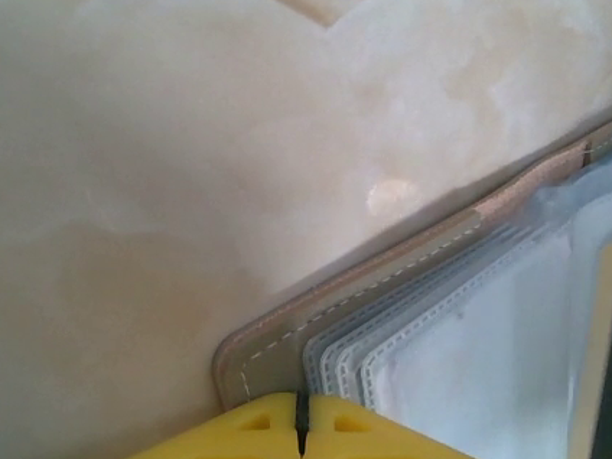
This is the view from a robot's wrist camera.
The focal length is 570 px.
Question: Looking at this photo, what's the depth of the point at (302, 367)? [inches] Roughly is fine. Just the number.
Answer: 4

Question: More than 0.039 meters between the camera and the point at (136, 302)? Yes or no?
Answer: Yes.

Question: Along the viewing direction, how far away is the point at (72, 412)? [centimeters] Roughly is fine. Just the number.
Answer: 7

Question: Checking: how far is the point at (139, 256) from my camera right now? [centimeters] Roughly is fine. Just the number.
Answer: 7

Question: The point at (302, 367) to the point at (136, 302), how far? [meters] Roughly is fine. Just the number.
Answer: 0.03

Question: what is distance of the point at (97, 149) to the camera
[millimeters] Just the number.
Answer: 66

